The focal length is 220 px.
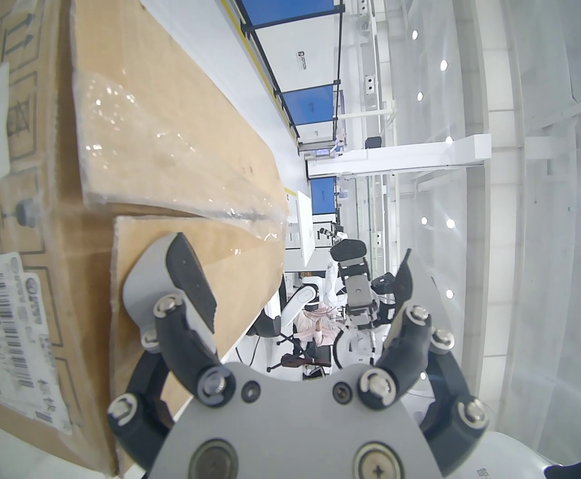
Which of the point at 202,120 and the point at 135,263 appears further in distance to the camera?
the point at 202,120

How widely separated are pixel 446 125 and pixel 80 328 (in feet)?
19.29

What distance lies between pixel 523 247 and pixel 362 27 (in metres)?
5.61

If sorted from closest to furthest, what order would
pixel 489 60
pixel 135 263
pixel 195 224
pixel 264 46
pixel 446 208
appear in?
pixel 135 263 → pixel 195 224 → pixel 264 46 → pixel 489 60 → pixel 446 208

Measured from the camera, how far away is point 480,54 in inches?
135.26

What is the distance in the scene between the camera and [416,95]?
16.517 feet

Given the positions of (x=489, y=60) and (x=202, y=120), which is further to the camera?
(x=489, y=60)

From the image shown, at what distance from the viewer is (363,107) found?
206.55 inches

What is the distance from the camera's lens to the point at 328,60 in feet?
9.36

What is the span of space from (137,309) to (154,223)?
0.04 m

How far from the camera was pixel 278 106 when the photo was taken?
3.74 metres

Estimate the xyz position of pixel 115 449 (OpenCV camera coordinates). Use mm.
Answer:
(-78, 91, 84)

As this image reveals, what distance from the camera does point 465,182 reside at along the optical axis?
4383 millimetres

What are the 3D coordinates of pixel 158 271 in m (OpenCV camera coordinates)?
(-0.054, 0.013, 0.083)

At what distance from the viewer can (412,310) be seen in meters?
0.08

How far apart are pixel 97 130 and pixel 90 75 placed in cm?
2.1

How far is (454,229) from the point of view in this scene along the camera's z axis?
15.733 ft

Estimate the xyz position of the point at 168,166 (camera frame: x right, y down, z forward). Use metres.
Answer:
(-0.068, -0.038, 0.112)

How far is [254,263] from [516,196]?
5.28 m

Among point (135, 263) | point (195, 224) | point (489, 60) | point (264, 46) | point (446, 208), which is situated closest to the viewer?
point (135, 263)

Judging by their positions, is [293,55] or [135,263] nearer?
[135,263]

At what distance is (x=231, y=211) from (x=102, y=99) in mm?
116

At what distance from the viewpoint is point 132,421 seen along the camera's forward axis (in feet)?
0.19
